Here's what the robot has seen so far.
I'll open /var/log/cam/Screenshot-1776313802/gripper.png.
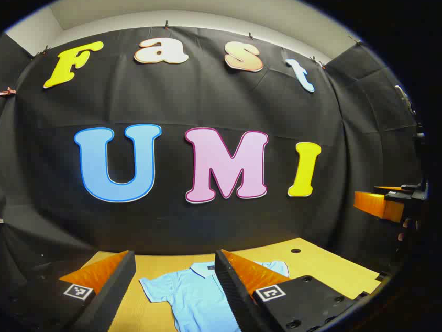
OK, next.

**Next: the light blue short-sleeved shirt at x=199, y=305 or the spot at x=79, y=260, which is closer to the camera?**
The light blue short-sleeved shirt at x=199, y=305.

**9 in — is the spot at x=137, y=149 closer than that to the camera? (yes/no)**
No.

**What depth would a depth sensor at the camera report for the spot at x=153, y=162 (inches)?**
21.8 in.

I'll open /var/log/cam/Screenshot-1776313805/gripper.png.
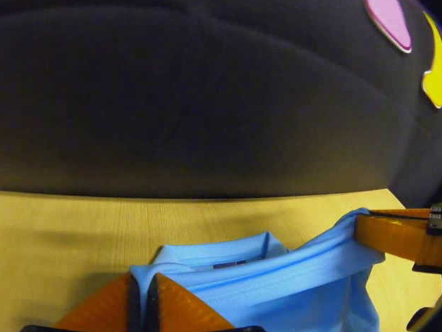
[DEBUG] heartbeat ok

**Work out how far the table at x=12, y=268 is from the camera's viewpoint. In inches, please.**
5.3 in.

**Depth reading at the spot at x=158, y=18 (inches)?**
4.4 in.

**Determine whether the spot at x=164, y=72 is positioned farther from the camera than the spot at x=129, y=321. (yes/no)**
Yes.

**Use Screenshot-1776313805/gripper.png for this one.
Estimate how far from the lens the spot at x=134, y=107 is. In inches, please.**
6.5 in.

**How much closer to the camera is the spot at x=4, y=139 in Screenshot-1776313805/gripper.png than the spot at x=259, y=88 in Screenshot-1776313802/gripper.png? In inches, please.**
21.6 in.

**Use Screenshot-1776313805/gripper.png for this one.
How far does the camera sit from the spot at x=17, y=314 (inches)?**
3.9 in.

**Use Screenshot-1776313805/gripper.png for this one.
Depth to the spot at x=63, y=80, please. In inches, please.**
4.9 in.

